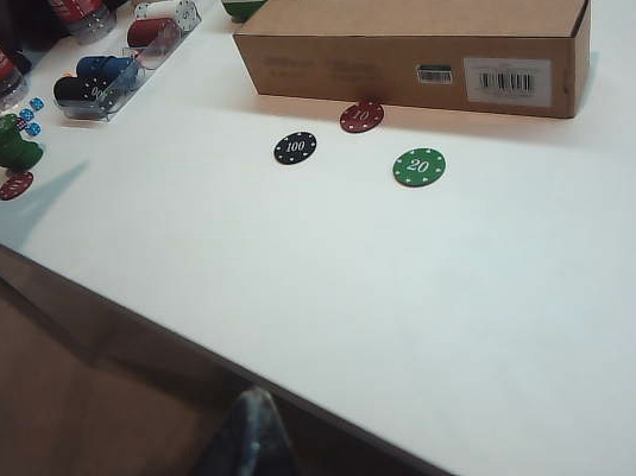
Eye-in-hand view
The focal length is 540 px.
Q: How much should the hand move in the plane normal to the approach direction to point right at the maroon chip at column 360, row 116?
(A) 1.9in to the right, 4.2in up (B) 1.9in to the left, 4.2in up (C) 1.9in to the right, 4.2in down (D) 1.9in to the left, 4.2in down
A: C
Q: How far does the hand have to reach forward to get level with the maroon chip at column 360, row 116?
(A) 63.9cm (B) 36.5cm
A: B
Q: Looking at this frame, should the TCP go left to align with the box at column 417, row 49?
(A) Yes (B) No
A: B
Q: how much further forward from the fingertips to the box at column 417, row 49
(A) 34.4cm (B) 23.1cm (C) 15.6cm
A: A
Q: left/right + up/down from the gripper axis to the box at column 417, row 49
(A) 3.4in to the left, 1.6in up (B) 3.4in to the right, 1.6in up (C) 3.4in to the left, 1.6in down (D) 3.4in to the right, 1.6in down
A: D
